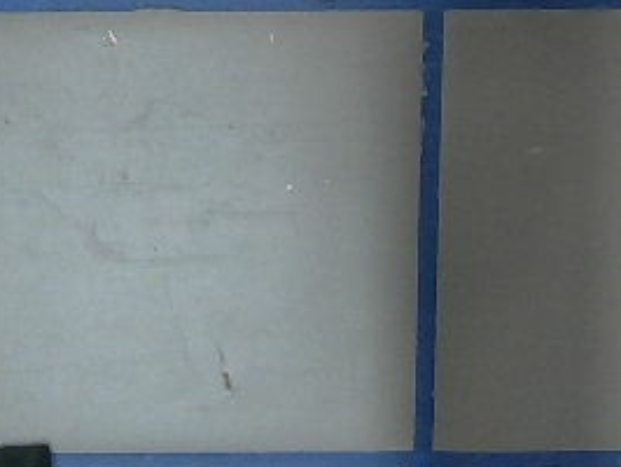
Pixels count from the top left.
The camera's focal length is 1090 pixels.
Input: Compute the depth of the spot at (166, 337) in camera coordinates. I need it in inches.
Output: About 21.9 in.
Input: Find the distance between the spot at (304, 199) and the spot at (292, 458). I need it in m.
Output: approx 0.138 m
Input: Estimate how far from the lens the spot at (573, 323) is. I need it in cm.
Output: The camera is 55.6 cm from the spot at (573, 323).
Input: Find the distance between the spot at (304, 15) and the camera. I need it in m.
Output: Approximately 0.518 m.
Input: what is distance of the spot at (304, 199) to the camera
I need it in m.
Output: The spot at (304, 199) sits about 0.540 m away.
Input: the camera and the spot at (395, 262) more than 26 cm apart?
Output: Yes.
